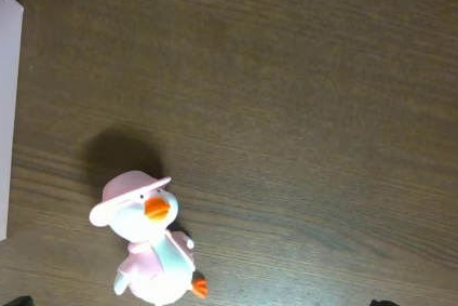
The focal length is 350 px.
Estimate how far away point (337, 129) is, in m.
0.30
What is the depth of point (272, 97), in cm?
29.7
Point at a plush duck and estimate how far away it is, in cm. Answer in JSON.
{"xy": [136, 209], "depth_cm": 24.9}
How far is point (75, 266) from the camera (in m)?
0.30
